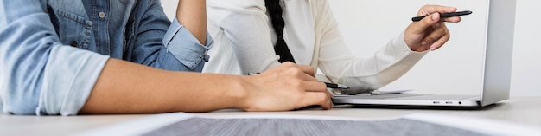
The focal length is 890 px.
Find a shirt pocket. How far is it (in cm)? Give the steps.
Pixel: (72, 29)
Endpoints: (49, 11), (90, 42)
Size in pixels = √((90 - 49)² + (42 - 11)²) = 51 px
Physical size ≈ 9.0 cm
Depth = focal length · physical size / size in pixels = 890 · 9.0 / 51 = 157.1 cm
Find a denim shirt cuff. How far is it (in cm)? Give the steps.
Pixel: (68, 80)
Endpoints: (46, 114), (88, 51)
Size in pixels = √((88 - 46)² + (114 - 51)²) = 76 px
Physical size ≈ 11.6 cm
Depth = focal length · physical size / size in pixels = 890 · 11.6 / 76 = 135.8 cm
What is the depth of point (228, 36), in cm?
234.4
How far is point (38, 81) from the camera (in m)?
1.364
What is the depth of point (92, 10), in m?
1.654
